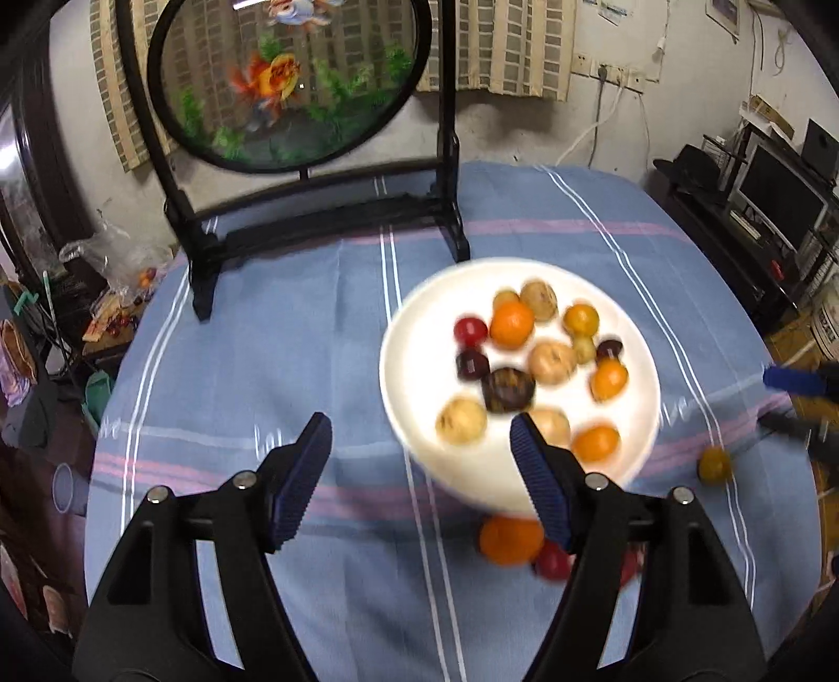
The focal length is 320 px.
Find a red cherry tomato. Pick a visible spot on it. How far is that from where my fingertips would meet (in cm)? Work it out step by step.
Where the fingertips would meet: pixel (418, 416), depth ~ 13.1 cm
Red cherry tomato: pixel (470, 330), depth ~ 28.3 cm
Forward = object depth - fingertip depth = 28.3 - 13.1 = 15.2 cm
Right of the fingertips ~ 4.6 cm
Down from the fingertips ~ -3.7 cm
Distance = sqrt(forward**2 + right**2 + down**2) = sqrt(15.2**2 + 4.6**2 + (-3.7)**2) = 16.3 cm
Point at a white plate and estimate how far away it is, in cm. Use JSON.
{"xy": [418, 377], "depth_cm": 27.3}
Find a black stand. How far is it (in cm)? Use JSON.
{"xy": [435, 209], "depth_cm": 39.5}
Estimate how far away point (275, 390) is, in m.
0.28
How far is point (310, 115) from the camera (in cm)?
27.0
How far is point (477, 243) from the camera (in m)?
0.40
